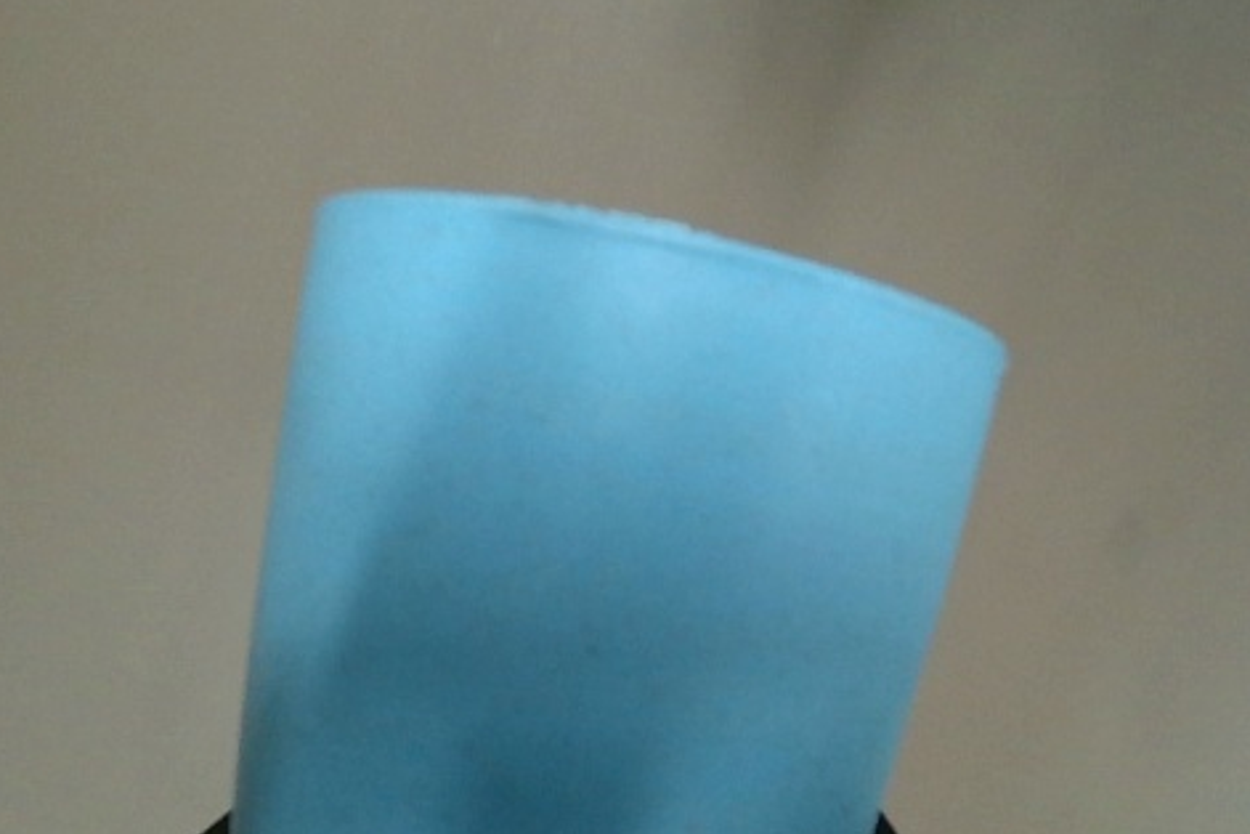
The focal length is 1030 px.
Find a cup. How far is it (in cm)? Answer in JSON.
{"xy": [625, 484], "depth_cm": 9.9}
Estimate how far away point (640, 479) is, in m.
0.099
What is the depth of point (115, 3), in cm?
38.6
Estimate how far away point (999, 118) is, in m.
0.388
